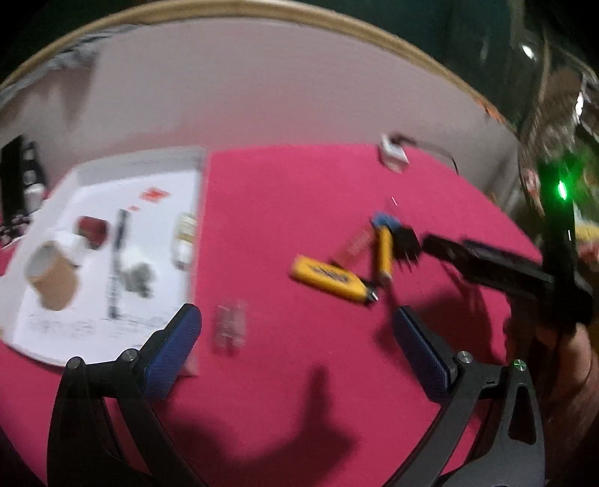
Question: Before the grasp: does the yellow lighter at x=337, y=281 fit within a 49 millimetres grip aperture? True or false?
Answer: True

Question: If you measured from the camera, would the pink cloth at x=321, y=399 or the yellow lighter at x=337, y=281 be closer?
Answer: pink cloth

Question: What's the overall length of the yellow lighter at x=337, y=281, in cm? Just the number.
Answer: 8.4

